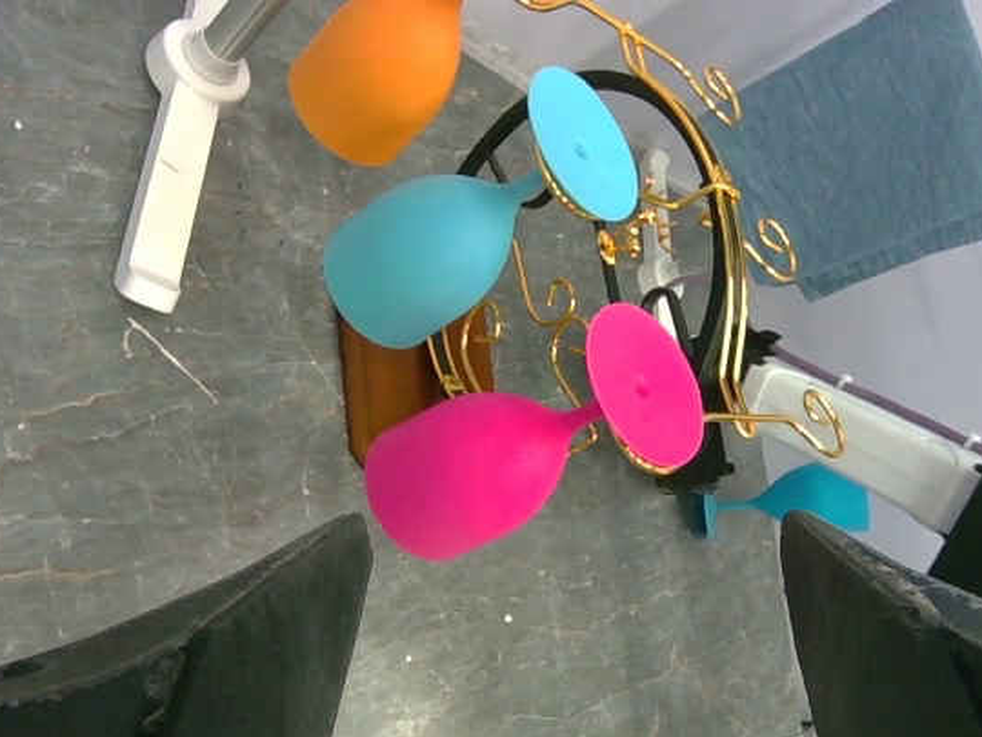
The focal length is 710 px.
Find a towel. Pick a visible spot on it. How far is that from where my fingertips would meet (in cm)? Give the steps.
Where the fingertips would meet: at (570, 527), depth ≈ 14.9 cm
Towel: at (871, 144), depth ≈ 59.6 cm
Ahead = object depth − fingertip depth = 59.6 − 14.9 = 44.7 cm
Right of the fingertips ≈ 24.8 cm
Down from the fingertips ≈ -26.5 cm
Distance = √(ahead² + right² + down²) = √(44.7² + 24.8² + (-26.5)²) = 57.6 cm
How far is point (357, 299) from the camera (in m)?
0.390
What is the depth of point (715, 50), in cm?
73.3
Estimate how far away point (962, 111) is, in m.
0.558
